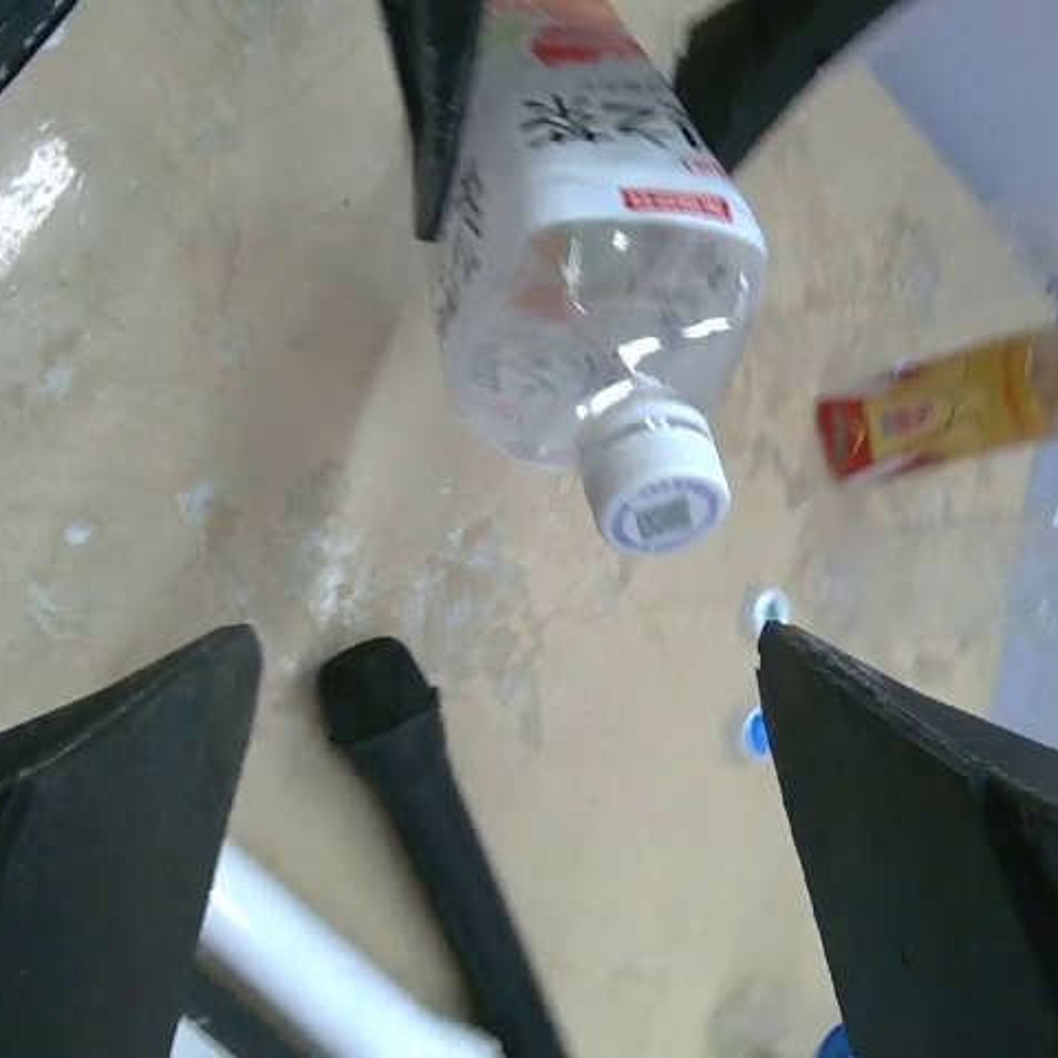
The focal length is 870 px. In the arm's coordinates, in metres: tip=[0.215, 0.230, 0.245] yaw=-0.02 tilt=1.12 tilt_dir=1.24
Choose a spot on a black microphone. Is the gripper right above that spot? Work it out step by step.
Black microphone: at (375, 695)
Going straight down, the gripper lands at: (194, 662)
Gap right in the picture ≈ 0.060 m
Gap up in the picture ≈ -0.012 m
Picture right, in the arm's axes = (cos(yaw), sin(yaw)) = (cos(-0.02), sin(-0.02)) = (1.000, -0.020)
Picture up, in the arm's axes = (-sin(yaw), cos(yaw)) = (0.020, 1.000)
Move = gap right · picture right + gap up · picture up = 0.060 · (1.000, -0.020) + (-0.012) · (0.020, 1.000) = (0.060, -0.013) m
New position = tip + move = (0.215, 0.230) + (0.060, -0.013) = (0.275, 0.217) m
Length of the move = √(0.060² + (-0.013)²) = 0.061 m
Lined up (within 0.02 m)? 0.061 ≥ 0.02, so no
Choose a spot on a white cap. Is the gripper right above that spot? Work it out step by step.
White cap: at (651, 461)
Going straight down, the gripper lands at: (194, 662)
Gap right in the picture ≈ 0.038 m
Gap up in the picture ≈ 0.040 m
Picture right, in the arm's axes = (cos(yaw), sin(yaw)) = (cos(-0.02), sin(-0.02)) = (1.000, -0.020)
Picture up, in the arm's axes = (-sin(yaw), cos(yaw)) = (0.020, 1.000)
Move = gap right · picture right + gap up · picture up = 0.038 · (1.000, -0.020) + 0.040 · (0.020, 1.000) = (0.039, 0.039) m
New position = tip + move = (0.215, 0.230) + (0.039, 0.039) = (0.254, 0.269) m
Length of the move = √(0.039² + 0.039²) = 0.055 m
Lined up (within 0.02 m)? 0.055 ≥ 0.02, so no
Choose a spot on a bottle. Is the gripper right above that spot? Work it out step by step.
Bottle: at (600, 247)
Going straight down, the gripper lands at: (194, 662)
Gap right in the picture ≈ 0.034 m
Gap up in the picture ≈ 0.090 m
Picture right, in the arm's axes = (cos(yaw), sin(yaw)) = (cos(-0.02), sin(-0.02)) = (1.000, -0.020)
Picture up, in the arm's axes = (-sin(yaw), cos(yaw)) = (0.020, 1.000)
Move = gap right · picture right + gap up · picture up = 0.034 · (1.000, -0.020) + 0.090 · (0.020, 1.000) = (0.036, 0.089) m
New position = tip + move = (0.215, 0.230) + (0.036, 0.089) = (0.251, 0.319) m
Length of the move = √(0.036² + 0.089²) = 0.096 m
Lined up (within 0.02 m)? 0.096 ≥ 0.02, so no
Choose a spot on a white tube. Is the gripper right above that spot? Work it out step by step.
White tube: at (267, 937)
Going straight down, the gripper lands at: (194, 662)
Gap right in the picture ≈ 0.025 m
Gap up in the picture ≈ -0.101 m
Picture right, in the arm's axes = (cos(yaw), sin(yaw)) = (cos(-0.02), sin(-0.02)) = (1.000, -0.020)
Picture up, in the arm's axes = (-sin(yaw), cos(yaw)) = (0.020, 1.000)
Move = gap right · picture right + gap up · picture up = 0.025 · (1.000, -0.020) + (-0.101) · (0.020, 1.000) = (0.023, -0.102) m
New position = tip + move = (0.215, 0.230) + (0.023, -0.102) = (0.238, 0.128) m
Length of the move = √(0.023² + (-0.102)²) = 0.105 m
Lined up (within 0.02 m)? 0.105 ≥ 0.02, so no
